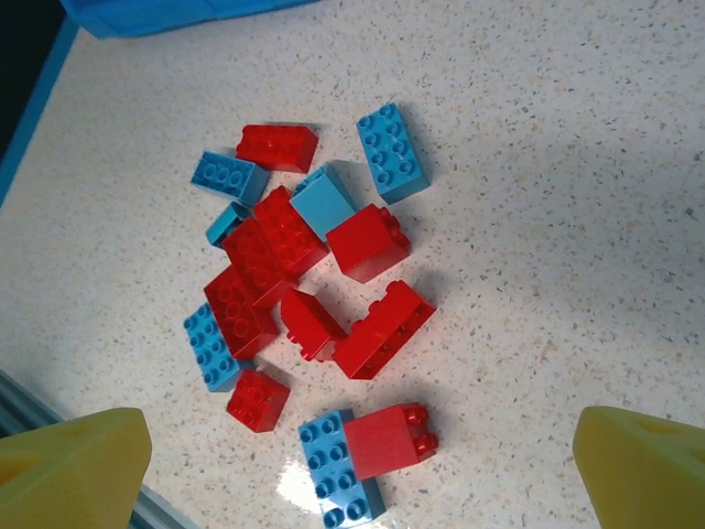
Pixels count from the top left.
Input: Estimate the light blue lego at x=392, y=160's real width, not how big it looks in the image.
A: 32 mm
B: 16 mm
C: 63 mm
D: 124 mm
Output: A
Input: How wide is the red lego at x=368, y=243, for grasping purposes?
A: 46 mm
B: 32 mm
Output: A
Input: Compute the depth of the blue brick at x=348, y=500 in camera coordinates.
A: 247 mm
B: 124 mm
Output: A
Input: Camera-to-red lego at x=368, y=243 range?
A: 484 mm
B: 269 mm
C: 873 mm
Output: B
